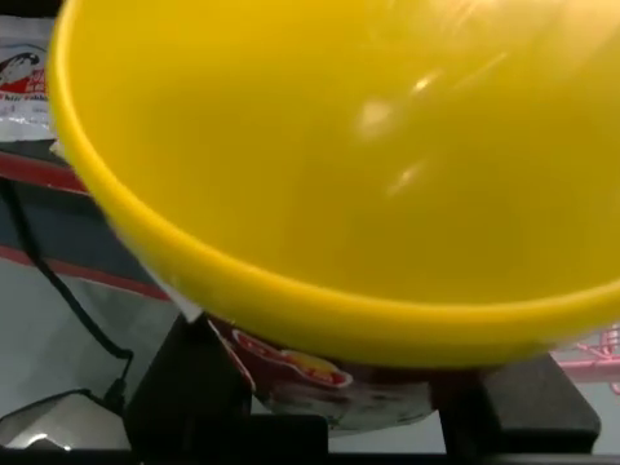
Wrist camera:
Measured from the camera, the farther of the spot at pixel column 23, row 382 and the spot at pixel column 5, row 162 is the spot at pixel column 23, row 382.
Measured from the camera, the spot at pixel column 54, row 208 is 105.9 cm away.
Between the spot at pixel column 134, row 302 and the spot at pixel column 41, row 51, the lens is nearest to the spot at pixel column 41, row 51.
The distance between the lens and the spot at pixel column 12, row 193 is 107.5 cm.
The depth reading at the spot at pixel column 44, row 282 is 108.1 cm.
